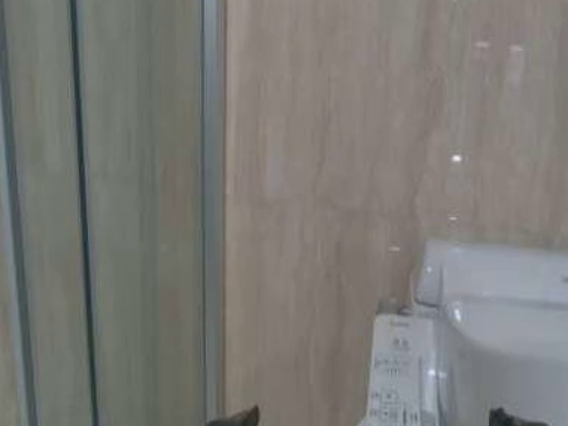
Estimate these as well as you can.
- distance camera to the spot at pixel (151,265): 83 centimeters
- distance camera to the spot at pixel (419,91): 88 centimeters
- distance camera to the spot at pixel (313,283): 96 centimeters
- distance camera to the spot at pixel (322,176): 94 centimeters
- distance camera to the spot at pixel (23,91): 55 centimeters
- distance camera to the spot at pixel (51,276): 60 centimeters
